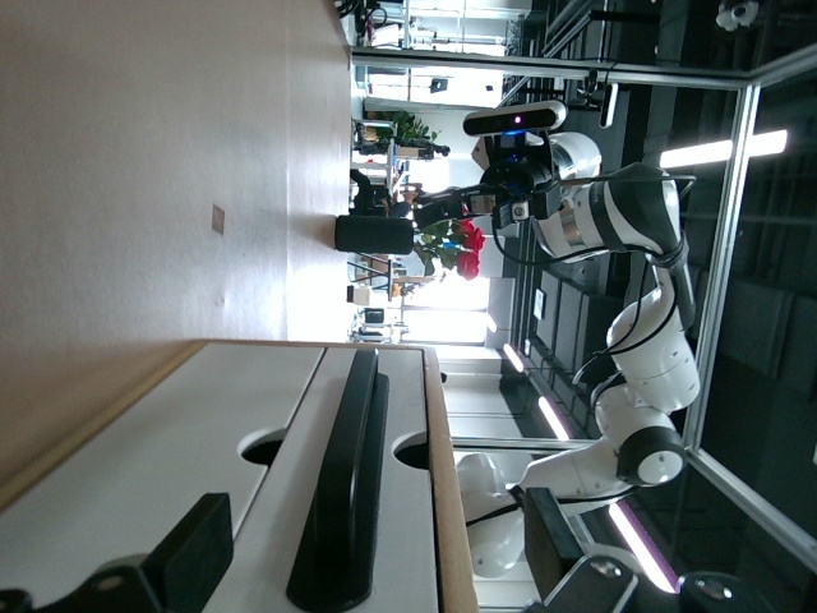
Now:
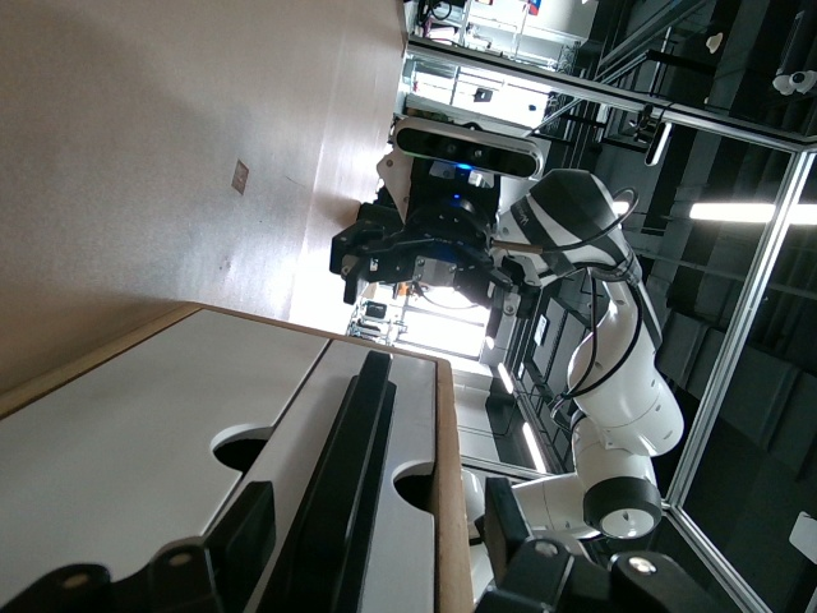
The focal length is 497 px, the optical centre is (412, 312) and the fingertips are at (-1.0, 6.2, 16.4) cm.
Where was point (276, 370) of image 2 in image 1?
[282, 382]
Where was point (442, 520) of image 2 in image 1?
[435, 472]
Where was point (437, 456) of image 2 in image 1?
[428, 426]
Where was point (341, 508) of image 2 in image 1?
[345, 470]
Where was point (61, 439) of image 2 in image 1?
[116, 468]
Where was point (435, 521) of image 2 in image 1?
[430, 474]
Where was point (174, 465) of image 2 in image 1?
[211, 470]
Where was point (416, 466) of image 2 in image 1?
[412, 437]
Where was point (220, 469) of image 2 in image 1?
[249, 467]
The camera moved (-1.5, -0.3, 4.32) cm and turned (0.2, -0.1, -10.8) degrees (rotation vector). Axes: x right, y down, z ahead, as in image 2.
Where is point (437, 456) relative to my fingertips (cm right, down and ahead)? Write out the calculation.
Same point in image 1: (428, 426)
Lens distortion: small
With the camera's turn undone = (428, 426) rotated by (-0.2, 0.1, 10.8) degrees = (407, 429)
Parallax in x = 407 - 437 = -30 px
Pixels from centre = 407 - 412 = -5 px
Depth = (focal length * move right - pixels from centre * move ahead) / parallax = (497 * (-1.5) - (-5) * 4.32) / (-30) = (-745.5 - (-21.6)) / (-30) = -723.9 / (-30) = 24.1 cm
Right of the camera = (x - centre x) * depth / focal length = (437 - 412) * 24.1 / 497 = 1.2 cm
Down from the camera = (y - centre y) * depth / focal length = (456 - 312) * 24.1 / 497 = 7.0 cm
Offset = (right, down, depth) - fingertips = (1.2, 7.0, 24.1) - (-1.0, 6.2, 16.4) = (2.2, 0.8, 7.7) cm
If I closed now, would that point be between the fingertips? no
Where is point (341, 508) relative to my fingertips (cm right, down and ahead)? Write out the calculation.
Same point in image 1: (345, 470)
Lens distortion: small
With the camera's turn undone = (345, 470) rotated by (-0.2, 0.1, 10.8) degrees = (317, 457)
Parallax in y = 457 - 508 = -51 px
Pixels from centre = 457 - 312 = 145 px
Depth = (focal length * move down - pixels from centre * move ahead) / parallax = (497 * (-0.3) - 145 * 4.32) / (-51) = (-149.1 - 626.4) / (-51) = -775.5 / (-51) = 15.2 cm
Right of the camera = (x - centre x) * depth / focal length = (341 - 412) * 15.2 / 497 = -2.2 cm
Down from the camera = (y - centre y) * depth / focal length = (508 - 312) * 15.2 / 497 = 6.0 cm
Offset = (right, down, depth) - fingertips = (-2.2, 6.0, 15.2) - (-1.0, 6.2, 16.4) = (-1.2, -0.2, -1.2) cm
If I closed now, would that point be between the fingertips? yes
